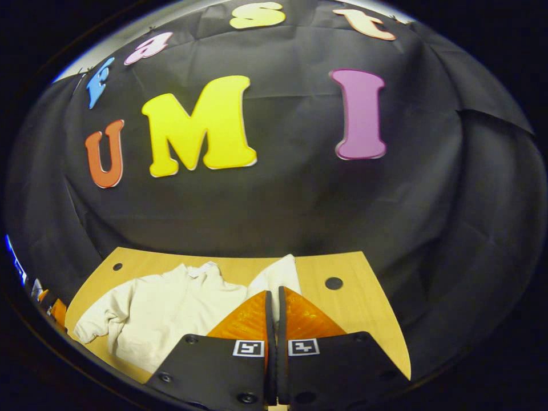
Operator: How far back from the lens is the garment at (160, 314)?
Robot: 37.2 cm
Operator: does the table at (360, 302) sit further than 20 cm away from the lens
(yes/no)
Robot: Yes
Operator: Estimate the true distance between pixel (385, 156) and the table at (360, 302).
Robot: 47.8 cm
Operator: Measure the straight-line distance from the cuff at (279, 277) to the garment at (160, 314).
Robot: 49.9 cm
